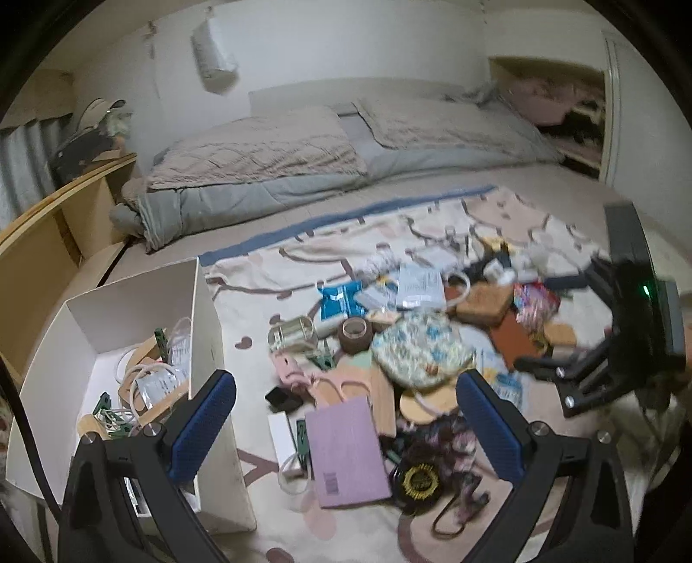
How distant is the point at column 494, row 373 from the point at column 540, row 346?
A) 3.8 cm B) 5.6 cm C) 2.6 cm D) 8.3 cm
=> D
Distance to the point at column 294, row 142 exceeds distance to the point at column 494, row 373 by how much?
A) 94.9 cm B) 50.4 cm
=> B
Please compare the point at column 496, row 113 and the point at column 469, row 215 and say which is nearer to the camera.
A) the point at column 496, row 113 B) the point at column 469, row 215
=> B
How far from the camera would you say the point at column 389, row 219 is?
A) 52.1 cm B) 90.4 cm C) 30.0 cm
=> A
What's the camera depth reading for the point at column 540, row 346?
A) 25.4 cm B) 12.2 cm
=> A
